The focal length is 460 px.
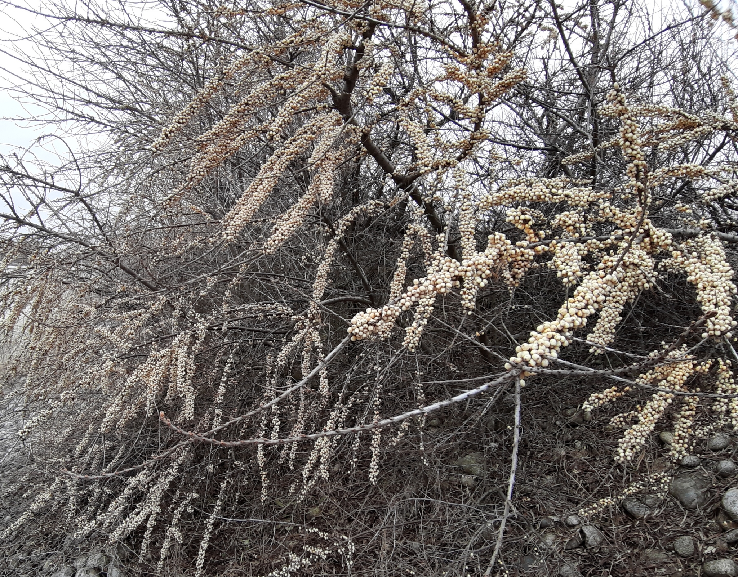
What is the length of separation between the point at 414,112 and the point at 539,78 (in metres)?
1.77

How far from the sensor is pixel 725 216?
113 inches

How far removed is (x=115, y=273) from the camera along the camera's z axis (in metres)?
4.11

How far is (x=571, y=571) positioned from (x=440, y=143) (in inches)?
99.9

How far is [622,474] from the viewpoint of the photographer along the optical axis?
9.49 feet

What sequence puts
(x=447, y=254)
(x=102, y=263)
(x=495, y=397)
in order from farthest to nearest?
1. (x=102, y=263)
2. (x=447, y=254)
3. (x=495, y=397)

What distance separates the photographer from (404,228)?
3.82 metres

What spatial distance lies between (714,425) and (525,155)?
2.40 m

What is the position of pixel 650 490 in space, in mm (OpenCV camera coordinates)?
(1711, 1231, 2768)

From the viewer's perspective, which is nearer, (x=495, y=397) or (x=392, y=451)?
(x=495, y=397)

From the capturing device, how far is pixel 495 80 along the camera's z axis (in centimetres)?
274

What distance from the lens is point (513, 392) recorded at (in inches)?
123

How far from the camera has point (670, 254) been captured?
237cm

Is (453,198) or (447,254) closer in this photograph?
(453,198)

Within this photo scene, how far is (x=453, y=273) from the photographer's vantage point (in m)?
1.67

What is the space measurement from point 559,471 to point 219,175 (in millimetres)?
3351

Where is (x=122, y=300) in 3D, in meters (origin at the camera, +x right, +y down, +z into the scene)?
(-1.57, 0.08, 2.91)

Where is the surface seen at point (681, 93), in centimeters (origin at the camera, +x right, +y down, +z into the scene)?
(258, -161, 376)

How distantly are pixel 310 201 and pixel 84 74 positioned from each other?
3.74m

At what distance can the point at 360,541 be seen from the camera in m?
3.14

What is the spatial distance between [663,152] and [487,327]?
207 cm

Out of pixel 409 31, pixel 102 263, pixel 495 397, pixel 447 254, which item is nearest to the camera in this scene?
pixel 495 397
